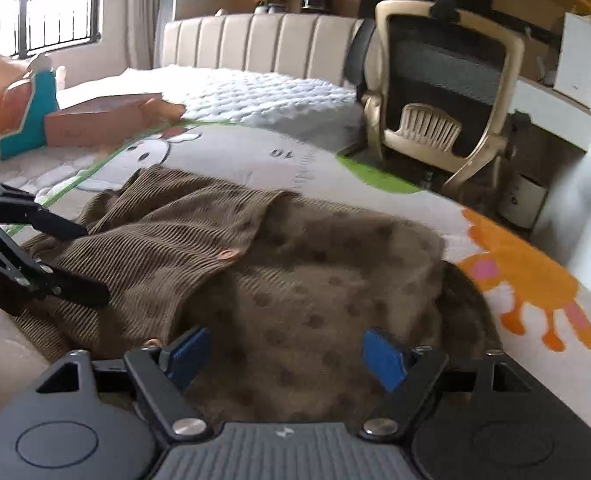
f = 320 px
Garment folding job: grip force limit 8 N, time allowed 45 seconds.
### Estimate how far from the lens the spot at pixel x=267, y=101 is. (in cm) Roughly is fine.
Around 80 cm

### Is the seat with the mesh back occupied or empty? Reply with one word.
Empty

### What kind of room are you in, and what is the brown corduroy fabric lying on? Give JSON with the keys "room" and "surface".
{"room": "bedroom", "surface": "mat with cartoon prints"}

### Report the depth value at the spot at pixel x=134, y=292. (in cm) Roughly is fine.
Around 16 cm

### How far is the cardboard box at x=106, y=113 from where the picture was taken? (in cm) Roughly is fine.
Around 44 cm

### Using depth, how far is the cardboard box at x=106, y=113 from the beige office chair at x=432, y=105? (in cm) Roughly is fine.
Around 92 cm

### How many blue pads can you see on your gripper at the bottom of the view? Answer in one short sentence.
There are two blue pads on my gripper.

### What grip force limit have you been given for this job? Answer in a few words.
A limit of 8 N

